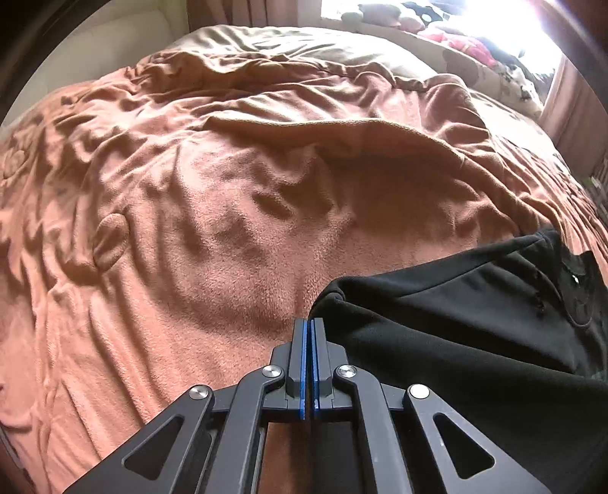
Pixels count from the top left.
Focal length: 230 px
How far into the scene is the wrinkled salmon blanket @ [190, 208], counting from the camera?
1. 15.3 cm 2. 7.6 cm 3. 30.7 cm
1. 15.3 cm
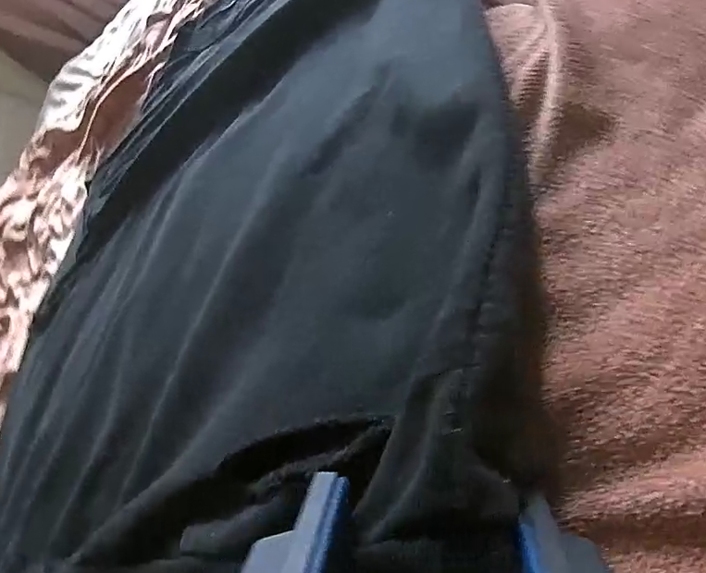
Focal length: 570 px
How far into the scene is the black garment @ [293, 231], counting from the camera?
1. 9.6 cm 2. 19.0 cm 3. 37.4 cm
2. 19.0 cm
